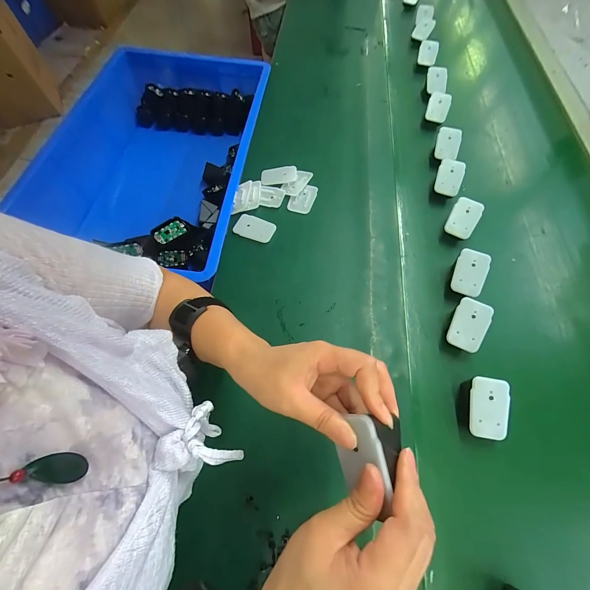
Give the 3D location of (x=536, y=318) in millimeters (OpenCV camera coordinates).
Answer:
(365, 36, 423)

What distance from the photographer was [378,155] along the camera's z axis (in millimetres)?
543

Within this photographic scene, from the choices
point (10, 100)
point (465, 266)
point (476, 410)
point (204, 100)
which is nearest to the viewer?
point (476, 410)

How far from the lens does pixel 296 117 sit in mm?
794

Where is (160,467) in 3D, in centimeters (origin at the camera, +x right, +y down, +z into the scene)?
(-9.9, 12.7, 20.6)

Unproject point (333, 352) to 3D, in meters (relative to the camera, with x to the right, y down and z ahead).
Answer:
(0.029, 0.044, 0.213)

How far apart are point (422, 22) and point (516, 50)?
29.85 inches

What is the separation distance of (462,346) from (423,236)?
7.86 inches

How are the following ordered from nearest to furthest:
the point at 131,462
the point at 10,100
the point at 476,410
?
the point at 131,462 → the point at 476,410 → the point at 10,100

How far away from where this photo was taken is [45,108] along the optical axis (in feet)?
4.36

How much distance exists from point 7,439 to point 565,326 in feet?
2.03

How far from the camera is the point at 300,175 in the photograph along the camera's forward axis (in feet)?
1.72

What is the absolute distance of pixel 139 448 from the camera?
0.20m

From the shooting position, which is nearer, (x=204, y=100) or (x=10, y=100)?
(x=204, y=100)

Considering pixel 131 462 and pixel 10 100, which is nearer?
pixel 131 462

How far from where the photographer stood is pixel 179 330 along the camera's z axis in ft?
0.95

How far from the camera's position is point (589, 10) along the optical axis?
0.79 metres

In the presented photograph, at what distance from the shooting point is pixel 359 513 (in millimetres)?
181

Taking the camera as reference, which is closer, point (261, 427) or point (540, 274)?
point (261, 427)

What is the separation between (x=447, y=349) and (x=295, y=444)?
0.810 feet

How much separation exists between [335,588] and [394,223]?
46.7 cm

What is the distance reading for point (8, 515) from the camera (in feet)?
0.46
